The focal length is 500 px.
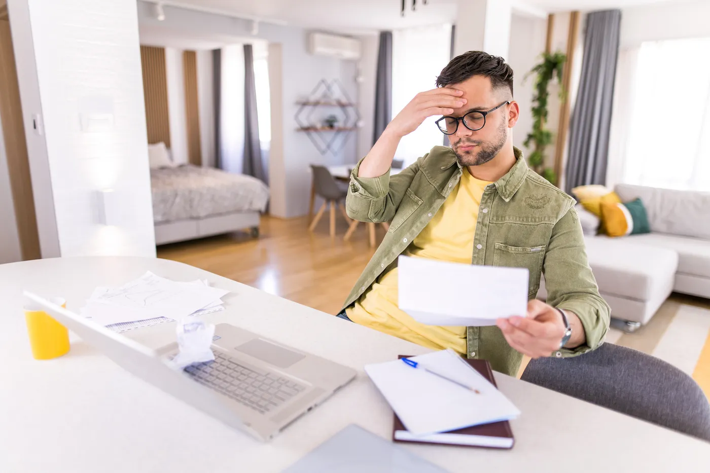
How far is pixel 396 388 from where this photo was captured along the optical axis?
3.12ft

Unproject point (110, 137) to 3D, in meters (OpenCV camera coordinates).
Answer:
(-1.30, -0.53, 2.67)

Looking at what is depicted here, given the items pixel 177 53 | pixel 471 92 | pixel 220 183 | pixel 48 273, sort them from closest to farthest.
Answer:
pixel 471 92, pixel 48 273, pixel 220 183, pixel 177 53

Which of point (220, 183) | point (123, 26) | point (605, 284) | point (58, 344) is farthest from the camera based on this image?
point (220, 183)

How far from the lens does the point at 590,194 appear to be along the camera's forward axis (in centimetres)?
413

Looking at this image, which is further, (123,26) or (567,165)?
(567,165)

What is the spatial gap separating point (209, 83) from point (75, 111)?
5.11 metres

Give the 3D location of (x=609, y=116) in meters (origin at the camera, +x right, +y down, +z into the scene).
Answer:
(2.52, -1.19, 4.96)

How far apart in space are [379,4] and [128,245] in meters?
3.24

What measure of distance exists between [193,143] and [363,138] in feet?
8.34

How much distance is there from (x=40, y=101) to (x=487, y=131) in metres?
2.15

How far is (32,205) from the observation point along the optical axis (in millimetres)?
3205

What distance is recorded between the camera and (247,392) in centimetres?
95

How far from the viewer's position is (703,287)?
3.42 m

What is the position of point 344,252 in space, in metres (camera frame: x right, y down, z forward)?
(-0.10, 0.16, 4.82)

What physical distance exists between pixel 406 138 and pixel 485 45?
2526mm

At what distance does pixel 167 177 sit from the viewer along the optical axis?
211 inches

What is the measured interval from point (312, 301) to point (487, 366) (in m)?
2.57

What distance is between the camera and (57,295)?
146 centimetres

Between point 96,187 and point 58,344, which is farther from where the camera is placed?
point 96,187

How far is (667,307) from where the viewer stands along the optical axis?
3.49 m

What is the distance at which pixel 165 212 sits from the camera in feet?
15.2

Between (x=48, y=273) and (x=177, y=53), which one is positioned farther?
(x=177, y=53)
